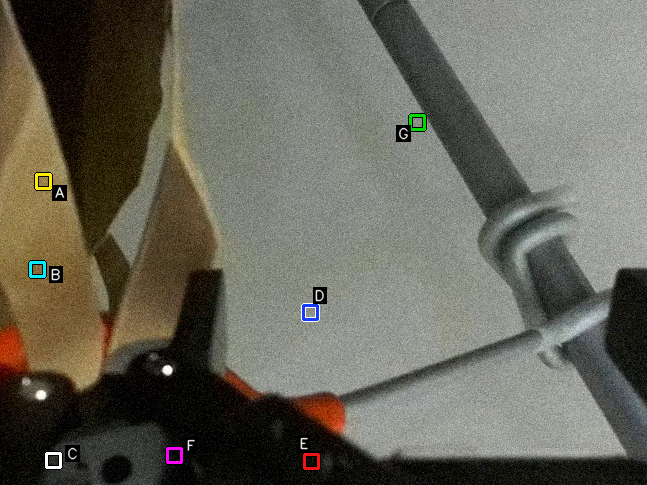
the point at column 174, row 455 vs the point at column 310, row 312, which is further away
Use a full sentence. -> Comparing how far the point at column 174, row 455 and the point at column 310, row 312 are from the camera, the farther is the point at column 310, row 312.
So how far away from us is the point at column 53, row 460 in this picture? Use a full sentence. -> The depth of the point at column 53, row 460 is 9.8 centimeters.
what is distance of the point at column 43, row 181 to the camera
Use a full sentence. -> The range from the camera to the point at column 43, row 181 is 12.5 centimeters.
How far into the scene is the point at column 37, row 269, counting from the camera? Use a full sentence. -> The camera sees the point at column 37, row 269 at a depth of 13.0 centimeters.
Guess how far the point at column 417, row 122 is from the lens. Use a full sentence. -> Looking through the camera, the point at column 417, row 122 is about 59.1 centimeters away.
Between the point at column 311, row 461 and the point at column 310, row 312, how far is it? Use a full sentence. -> The distance from the point at column 310, row 312 to the point at column 311, row 461 is 51.4 centimeters.
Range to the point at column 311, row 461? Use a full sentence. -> The scene depth at the point at column 311, row 461 is 8.7 centimeters.
